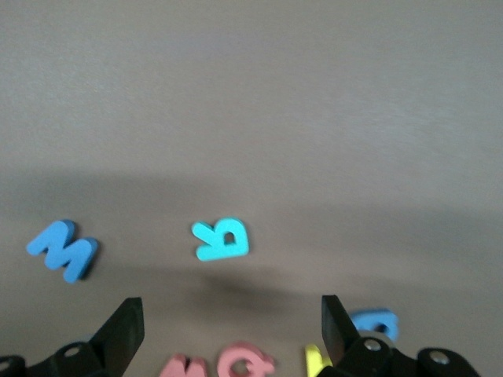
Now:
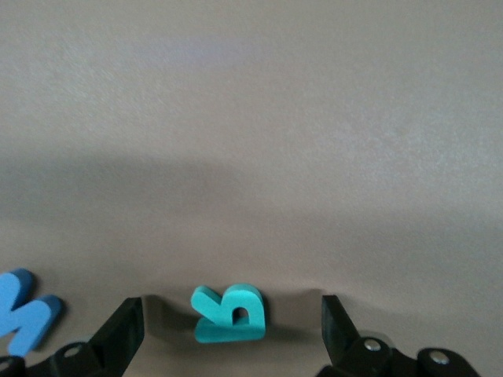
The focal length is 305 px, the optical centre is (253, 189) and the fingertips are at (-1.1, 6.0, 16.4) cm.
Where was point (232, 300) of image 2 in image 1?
[222, 227]
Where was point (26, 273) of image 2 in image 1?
[70, 222]
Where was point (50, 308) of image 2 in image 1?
[91, 245]
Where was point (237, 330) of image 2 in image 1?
[228, 249]
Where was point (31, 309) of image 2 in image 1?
[77, 247]
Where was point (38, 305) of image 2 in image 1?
[82, 243]
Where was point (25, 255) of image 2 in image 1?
[67, 208]
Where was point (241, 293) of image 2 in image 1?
[229, 222]
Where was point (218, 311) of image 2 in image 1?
[213, 237]
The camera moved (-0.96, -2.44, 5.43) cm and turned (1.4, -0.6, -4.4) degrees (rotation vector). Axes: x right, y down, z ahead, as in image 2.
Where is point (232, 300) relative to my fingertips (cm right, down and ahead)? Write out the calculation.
Match in image 1: (222, 227)
Lens distortion: small
Corrected for the turn = (222, 227) rotated by (-1.4, 0.6, 4.4) degrees = (222, 232)
Disparity in y = 232 - 300 = -68 px
Pixels from centre = 232 - 189 = 43 px
Depth = (focal length * move down - pixels from centre * move ahead) / disparity = (305 * (-2.44) - 43 * 5.43) / (-68) = (-744.2 - 233.49) / (-68) = -977.69 / (-68) = 14.4 cm
Right of the camera = (x - centre x) * depth / focal length = (232 - 253) * 14.4 / 305 = -1.0 cm
Down from the camera = (y - centre y) * depth / focal length = (300 - 189) * 14.4 / 305 = 5.2 cm
From the fingertips = (right, down, depth) - fingertips = (-1.0, 5.2, 14.4) - (-1.1, 6.0, 16.4) = (0.1, -0.8, -2.0) cm
Between the fingers? yes
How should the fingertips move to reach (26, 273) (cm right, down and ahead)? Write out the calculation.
Match in image 1: (70, 222)
Lens distortion: small
Corrected for the turn = (70, 222) rotated by (-1.4, 0.6, 4.4) degrees = (72, 215)
Disparity in y = 215 - 273 = -58 px
Pixels from centre = 215 - 189 = 26 px
Depth = (focal length * move down - pixels from centre * move ahead) / disparity = (305 * (-2.44) - 26 * 5.43) / (-58) = (-744.2 - 141.18) / (-58) = -885.38 / (-58) = 15.3 cm
Right of the camera = (x - centre x) * depth / focal length = (26 - 253) * 15.3 / 305 = -11.4 cm
Down from the camera = (y - centre y) * depth / focal length = (273 - 189) * 15.3 / 305 = 4.2 cm
From the fingertips = (right, down, depth) - fingertips = (-11.4, 4.2, 15.3) - (-1.1, 6.0, 16.4) = (-10.3, -1.8, -1.1) cm
Between the fingers? no
